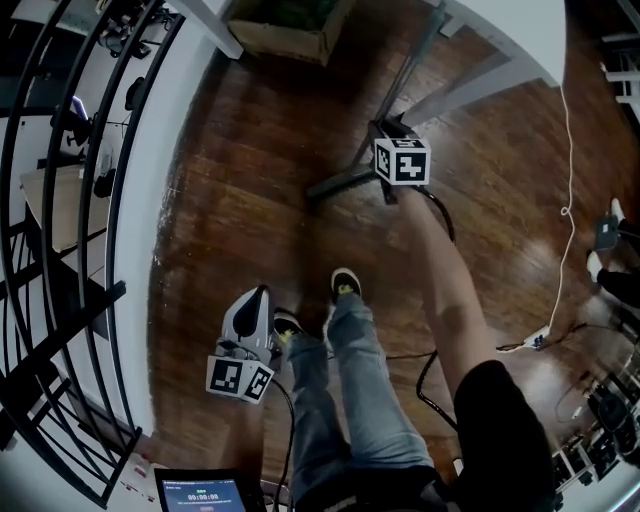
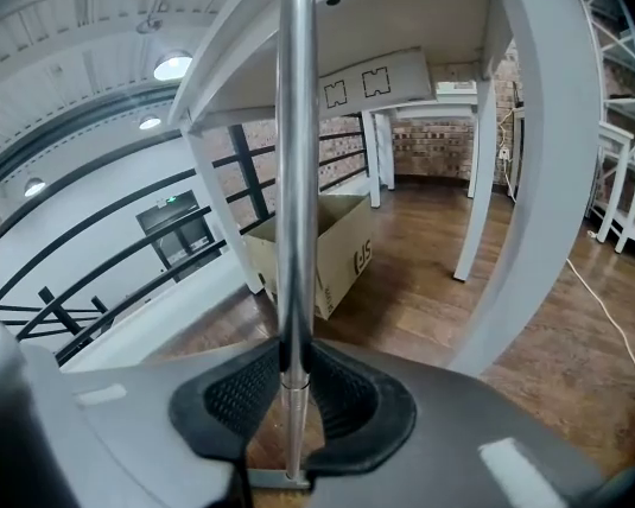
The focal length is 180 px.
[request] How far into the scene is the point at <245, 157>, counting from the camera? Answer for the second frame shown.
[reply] It's about 76.4 cm away.
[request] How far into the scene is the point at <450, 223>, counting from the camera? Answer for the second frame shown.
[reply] It's roughly 95.1 cm from the lens.
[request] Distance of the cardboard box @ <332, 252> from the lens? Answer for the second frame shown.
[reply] 52.7 cm, roughly.
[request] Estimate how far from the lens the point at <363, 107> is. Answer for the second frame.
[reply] The depth is 44.9 cm.
